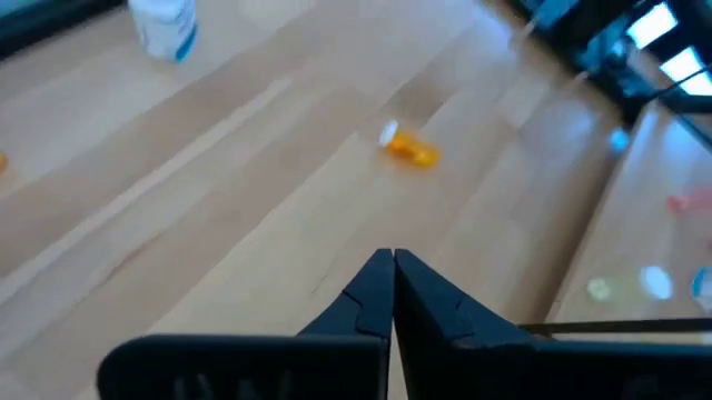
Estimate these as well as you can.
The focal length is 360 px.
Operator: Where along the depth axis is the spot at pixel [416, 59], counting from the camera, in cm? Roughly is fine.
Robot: Close to 43 centimetres.
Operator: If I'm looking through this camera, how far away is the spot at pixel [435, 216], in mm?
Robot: It's 370 millimetres away.
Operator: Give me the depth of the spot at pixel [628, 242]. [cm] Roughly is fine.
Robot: Somewhere near 39 centimetres.
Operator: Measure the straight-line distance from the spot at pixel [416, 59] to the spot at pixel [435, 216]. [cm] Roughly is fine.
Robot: ~19 centimetres
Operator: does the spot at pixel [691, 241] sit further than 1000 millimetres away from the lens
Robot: No
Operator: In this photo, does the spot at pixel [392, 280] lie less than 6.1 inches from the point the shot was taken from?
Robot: Yes
